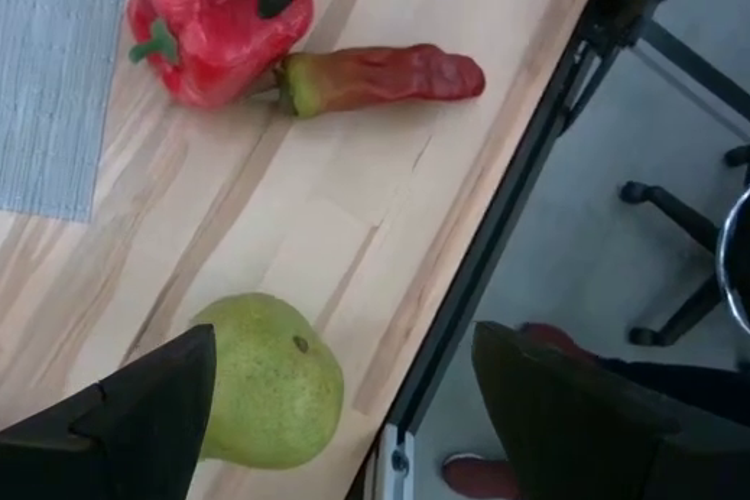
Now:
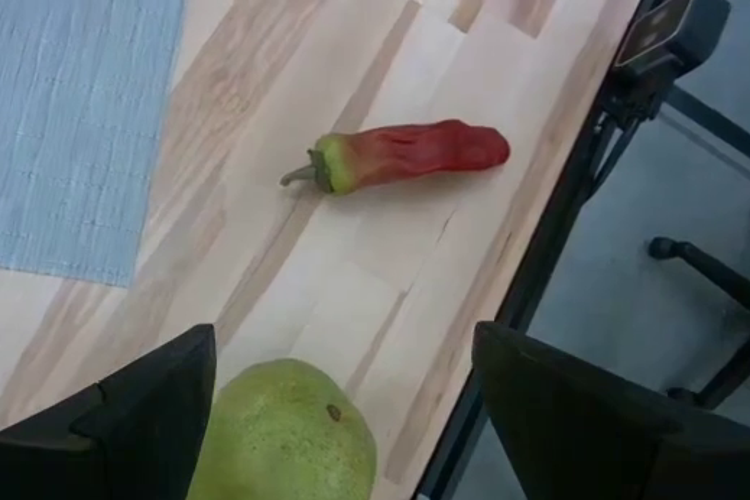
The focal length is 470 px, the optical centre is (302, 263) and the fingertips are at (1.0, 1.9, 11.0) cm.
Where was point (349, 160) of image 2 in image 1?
[315, 81]
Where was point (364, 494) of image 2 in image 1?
[331, 423]
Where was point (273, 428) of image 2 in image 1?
[238, 359]
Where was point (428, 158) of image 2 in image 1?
[400, 83]
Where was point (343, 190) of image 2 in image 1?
[307, 112]
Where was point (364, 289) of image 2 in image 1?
[334, 224]
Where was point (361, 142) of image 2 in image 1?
[330, 63]
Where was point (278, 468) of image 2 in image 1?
[243, 398]
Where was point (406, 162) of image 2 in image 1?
[377, 87]
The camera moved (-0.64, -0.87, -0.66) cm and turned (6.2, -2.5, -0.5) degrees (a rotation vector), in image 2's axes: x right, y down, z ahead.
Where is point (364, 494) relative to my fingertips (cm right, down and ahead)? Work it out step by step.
In image 1: (331, 423)
Lens distortion: small, but the point shifts too little to triangulate reliably
Estimated depth ≈ 20.2 cm
Right of the camera = (x − centre x) × depth / focal length = (364 − 302) × 20.2 / 470 = 2.7 cm
Down from the camera = (y − centre y) × depth / focal length = (494 − 263) × 20.2 / 470 = 9.9 cm
Offset = (right, down, depth) − fingertips = (2.7, 9.9, 20.2) − (1.0, 1.9, 11.0) = (1.7, 8.0, 9.2) cm
If I closed now, would that point be between the fingertips? no
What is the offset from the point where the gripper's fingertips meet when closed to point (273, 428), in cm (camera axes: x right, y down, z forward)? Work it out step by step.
In image 1: (238, 359)
Lens distortion: small
Corrected for the turn = (238, 359) rotated by (-6.2, 2.5, 0.5) degrees = (256, 412)
Disparity in x = 256 − 273 = -17 px
Pixels from centre = 256 − 302 = -46 px
Depth = (focal length × move right − pixels from centre × move ahead) / disparity = (470 × (-0.64) − (-46) × (-0.66)) / (-17) = (-300.8 − 30.36) / (-17) = -331.16 / (-17) = 19.5 cm
Right of the camera = (x − centre x) × depth / focal length = (273 − 302) × 19.5 / 470 = -1.2 cm
Down from the camera = (y − centre y) × depth / focal length = (428 − 263) × 19.5 / 470 = 6.8 cm
Offset = (right, down, depth) − fingertips = (-1.2, 6.8, 19.5) − (1.0, 1.9, 11.0) = (-2.2, 4.9, 8.5) cm
If I closed now, would that point be between the fingertips? no
